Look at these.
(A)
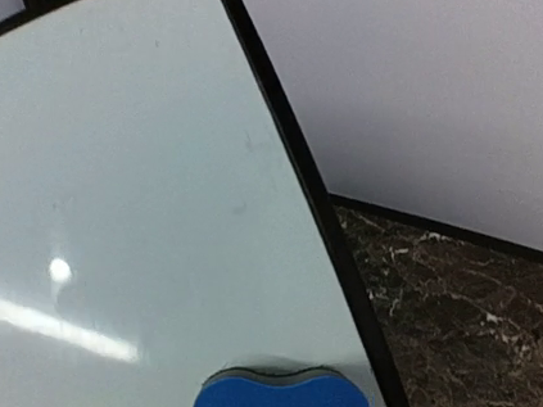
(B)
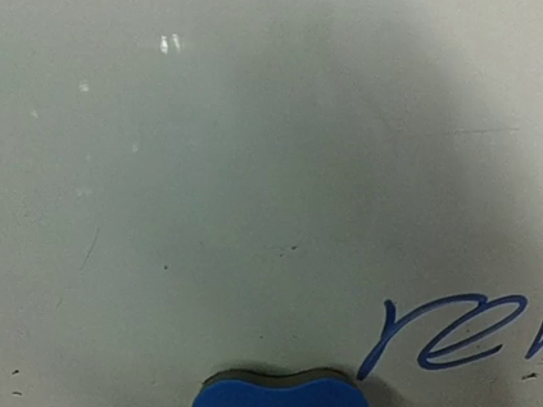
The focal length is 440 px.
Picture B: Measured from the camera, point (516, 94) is 7 cm away.
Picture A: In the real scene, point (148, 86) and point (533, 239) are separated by 33 cm, point to point.
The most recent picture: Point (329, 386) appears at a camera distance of 8 cm.
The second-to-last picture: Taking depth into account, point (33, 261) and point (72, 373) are 3 cm apart.
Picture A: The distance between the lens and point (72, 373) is 10 cm.
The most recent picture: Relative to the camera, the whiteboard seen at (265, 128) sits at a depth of 8 cm.
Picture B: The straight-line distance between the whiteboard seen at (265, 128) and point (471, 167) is 4 cm.
